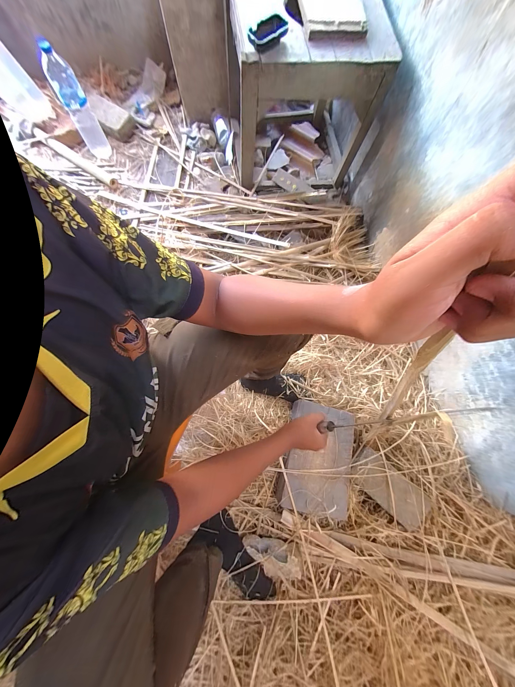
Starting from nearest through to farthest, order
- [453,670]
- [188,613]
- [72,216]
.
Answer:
[72,216] < [188,613] < [453,670]

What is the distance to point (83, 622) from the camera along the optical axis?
0.28 m

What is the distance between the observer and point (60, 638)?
0.892ft

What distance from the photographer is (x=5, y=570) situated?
0.14m

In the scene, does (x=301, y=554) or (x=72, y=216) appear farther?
(x=301, y=554)

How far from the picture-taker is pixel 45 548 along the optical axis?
16.4 centimetres

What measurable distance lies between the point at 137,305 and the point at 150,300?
0.058ft

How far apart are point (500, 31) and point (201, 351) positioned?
80.7 cm

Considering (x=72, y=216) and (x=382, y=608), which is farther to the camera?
(x=382, y=608)

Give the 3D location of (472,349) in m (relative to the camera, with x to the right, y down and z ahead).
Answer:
(0.558, 0.016, 0.570)

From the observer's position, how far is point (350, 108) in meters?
0.87

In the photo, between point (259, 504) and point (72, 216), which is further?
point (259, 504)

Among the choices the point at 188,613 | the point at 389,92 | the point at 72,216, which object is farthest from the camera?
the point at 389,92

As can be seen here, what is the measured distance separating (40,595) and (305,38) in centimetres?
107.2

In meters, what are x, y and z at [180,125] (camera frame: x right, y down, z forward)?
(-0.334, -0.948, 0.954)

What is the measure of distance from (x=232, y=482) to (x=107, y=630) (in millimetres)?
218

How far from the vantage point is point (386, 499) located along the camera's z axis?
604mm

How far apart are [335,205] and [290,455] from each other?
949 millimetres

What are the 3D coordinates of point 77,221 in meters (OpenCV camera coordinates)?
(-0.153, -0.103, 0.186)

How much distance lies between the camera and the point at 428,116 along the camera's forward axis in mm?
571

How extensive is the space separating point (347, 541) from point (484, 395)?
522 mm

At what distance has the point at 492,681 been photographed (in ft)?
1.61

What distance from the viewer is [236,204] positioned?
86.4 centimetres
